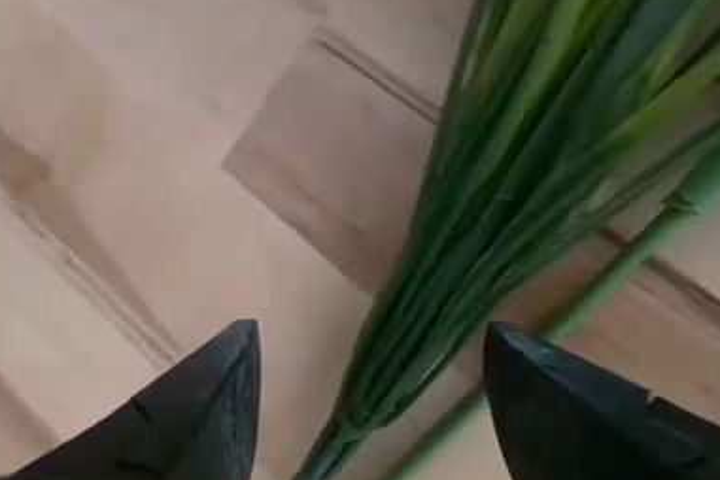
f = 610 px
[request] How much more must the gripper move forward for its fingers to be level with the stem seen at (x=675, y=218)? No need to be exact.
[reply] 1 centimetre
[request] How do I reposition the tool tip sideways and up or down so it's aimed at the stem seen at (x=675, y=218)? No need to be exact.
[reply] 5 centimetres to the right / 2 centimetres up
